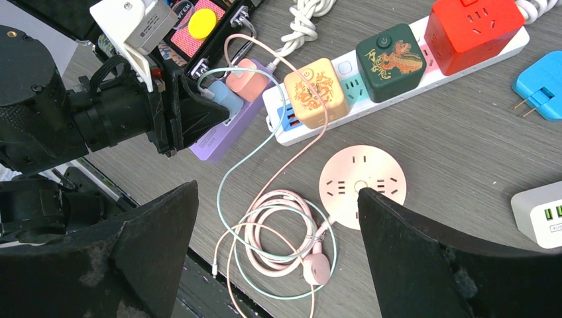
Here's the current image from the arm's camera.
> where's the plug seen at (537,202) relative to the fingertips? xyz in metres, axes x right, y down, z forward
0.248, 0.024, 0.123
> Please state where the blue adapter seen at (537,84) is relative to the camera as three numbers (x, y, z) in metres, using axes x right, y down, z forward.
0.274, -0.081, 0.305
> Estimate the camera-relative 3D coordinates of the white power strip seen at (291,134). Units: metres. Axes: x right, y down, z forward.
0.012, -0.034, 0.372
